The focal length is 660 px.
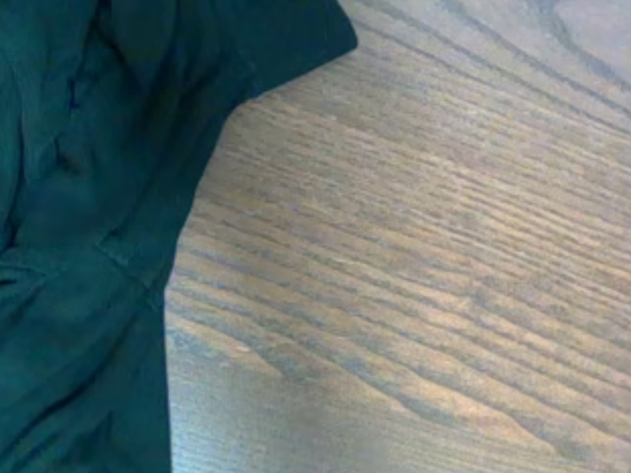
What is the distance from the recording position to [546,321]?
387 millimetres

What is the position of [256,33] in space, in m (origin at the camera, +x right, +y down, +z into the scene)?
(-0.032, -0.107, 0.358)

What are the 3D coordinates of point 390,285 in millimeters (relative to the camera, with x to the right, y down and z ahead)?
(40, 27, 366)

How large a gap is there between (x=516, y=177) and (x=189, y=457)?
0.785ft

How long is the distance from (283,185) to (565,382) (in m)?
0.19

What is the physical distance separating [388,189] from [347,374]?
0.339 ft

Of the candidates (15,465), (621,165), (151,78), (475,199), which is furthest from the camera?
(621,165)

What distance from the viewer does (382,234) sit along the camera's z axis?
14.53 inches

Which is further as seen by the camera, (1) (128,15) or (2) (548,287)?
(2) (548,287)

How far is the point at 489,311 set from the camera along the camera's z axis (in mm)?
379

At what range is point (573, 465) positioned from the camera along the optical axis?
380mm

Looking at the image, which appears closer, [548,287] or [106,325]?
[106,325]

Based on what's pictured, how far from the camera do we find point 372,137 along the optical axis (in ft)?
1.23

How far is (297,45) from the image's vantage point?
36.4 centimetres

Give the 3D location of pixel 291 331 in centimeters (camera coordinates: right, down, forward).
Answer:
(-1.4, 5.1, 34.8)

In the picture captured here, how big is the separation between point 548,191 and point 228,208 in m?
0.19

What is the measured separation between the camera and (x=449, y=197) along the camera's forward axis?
38.2 cm

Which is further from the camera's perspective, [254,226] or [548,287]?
[548,287]

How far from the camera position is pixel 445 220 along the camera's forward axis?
0.38 meters

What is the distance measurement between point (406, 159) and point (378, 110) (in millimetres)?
31

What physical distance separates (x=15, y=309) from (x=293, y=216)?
0.15 meters

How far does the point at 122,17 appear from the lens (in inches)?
12.90

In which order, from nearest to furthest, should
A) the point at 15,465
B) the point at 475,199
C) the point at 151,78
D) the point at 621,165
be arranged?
the point at 15,465 < the point at 151,78 < the point at 475,199 < the point at 621,165
